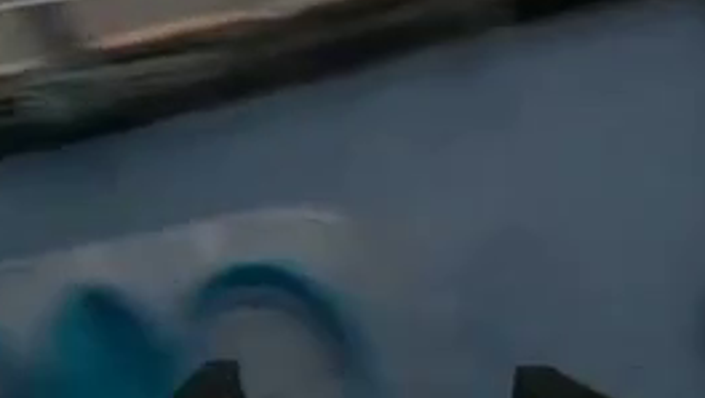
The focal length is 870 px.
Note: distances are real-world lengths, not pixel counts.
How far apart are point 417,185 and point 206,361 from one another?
0.305 feet

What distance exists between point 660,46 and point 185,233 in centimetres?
19.2

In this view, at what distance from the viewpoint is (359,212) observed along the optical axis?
283 millimetres

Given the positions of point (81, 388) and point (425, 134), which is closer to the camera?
point (81, 388)

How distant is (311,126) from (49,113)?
86mm

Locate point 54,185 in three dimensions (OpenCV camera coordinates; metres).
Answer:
(-0.097, -0.004, 0.277)

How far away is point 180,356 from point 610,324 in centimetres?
13.2

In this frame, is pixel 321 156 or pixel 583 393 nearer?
pixel 583 393

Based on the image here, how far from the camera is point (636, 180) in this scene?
0.986ft

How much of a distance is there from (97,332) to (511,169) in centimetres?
14.6

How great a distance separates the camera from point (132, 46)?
288 mm

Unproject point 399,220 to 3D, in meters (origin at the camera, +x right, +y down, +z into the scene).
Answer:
(0.015, 0.007, 0.283)

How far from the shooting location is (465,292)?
0.272 meters

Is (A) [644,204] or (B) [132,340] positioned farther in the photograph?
(A) [644,204]

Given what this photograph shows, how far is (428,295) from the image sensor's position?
0.270 m

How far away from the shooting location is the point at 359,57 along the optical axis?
312mm

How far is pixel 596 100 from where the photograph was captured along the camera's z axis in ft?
1.043

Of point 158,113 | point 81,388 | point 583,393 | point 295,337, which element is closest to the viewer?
point 583,393

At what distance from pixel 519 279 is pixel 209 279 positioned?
98mm

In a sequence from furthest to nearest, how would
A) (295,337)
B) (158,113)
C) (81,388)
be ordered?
(158,113)
(295,337)
(81,388)

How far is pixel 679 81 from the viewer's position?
1.070 feet

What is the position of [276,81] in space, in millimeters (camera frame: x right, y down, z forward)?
(-27, -40, 304)

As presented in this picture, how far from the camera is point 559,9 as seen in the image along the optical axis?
0.335 metres
